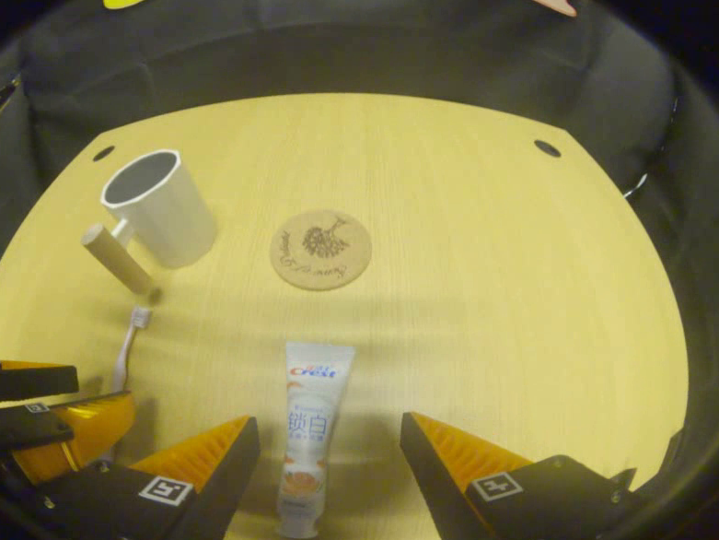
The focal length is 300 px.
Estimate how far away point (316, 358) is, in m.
0.212
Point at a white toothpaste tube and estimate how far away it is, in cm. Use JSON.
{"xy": [316, 361], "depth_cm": 21.1}
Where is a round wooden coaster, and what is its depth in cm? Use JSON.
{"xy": [319, 251], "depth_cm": 27.8}
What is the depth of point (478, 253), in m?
0.271
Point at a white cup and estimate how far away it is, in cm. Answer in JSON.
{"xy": [152, 200], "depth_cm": 18.8}
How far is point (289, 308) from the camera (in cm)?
25.2
